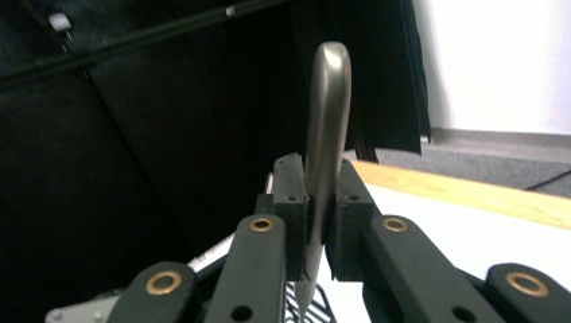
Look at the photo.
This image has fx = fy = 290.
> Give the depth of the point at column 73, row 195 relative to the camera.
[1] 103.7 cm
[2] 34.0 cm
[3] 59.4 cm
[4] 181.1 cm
1
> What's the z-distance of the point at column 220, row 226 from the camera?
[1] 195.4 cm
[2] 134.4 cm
2
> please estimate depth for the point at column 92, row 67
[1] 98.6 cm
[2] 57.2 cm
1
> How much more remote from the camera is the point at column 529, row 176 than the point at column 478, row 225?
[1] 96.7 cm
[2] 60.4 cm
1
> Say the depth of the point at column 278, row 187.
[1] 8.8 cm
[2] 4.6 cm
1
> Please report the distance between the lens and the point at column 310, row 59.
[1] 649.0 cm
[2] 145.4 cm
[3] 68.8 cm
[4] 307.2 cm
2
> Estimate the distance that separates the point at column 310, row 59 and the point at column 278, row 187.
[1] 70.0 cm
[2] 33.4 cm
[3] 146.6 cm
3
